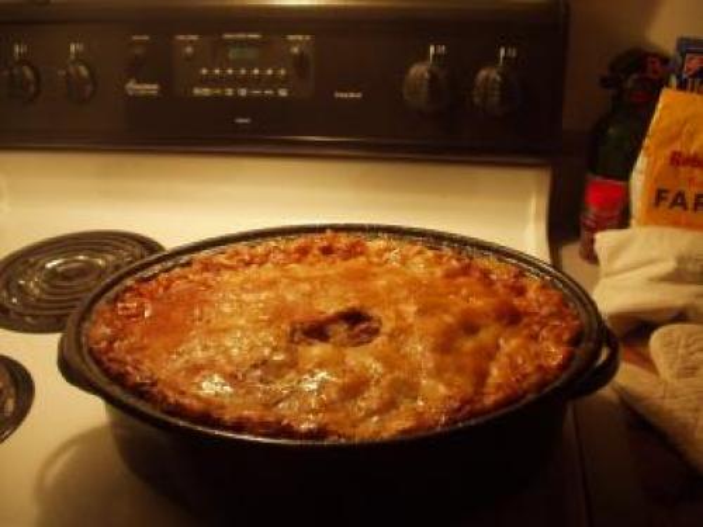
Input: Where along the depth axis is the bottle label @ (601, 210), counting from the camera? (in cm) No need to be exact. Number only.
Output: 133
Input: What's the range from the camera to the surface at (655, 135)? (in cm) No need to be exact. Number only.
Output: 126
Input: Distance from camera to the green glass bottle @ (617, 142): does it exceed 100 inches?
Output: no
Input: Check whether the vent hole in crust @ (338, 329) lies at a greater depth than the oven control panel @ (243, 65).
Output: no
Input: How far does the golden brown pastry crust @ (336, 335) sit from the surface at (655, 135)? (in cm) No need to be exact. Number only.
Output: 45
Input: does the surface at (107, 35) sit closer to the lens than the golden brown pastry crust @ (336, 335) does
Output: no
